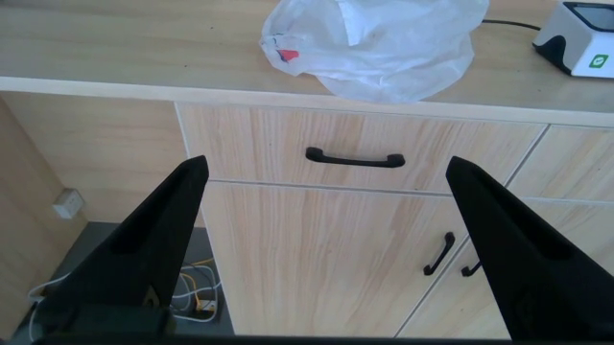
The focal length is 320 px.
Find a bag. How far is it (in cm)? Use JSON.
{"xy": [385, 43], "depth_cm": 29.3}
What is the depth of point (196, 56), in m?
0.399
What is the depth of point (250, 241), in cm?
54.5
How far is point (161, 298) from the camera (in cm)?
8.8
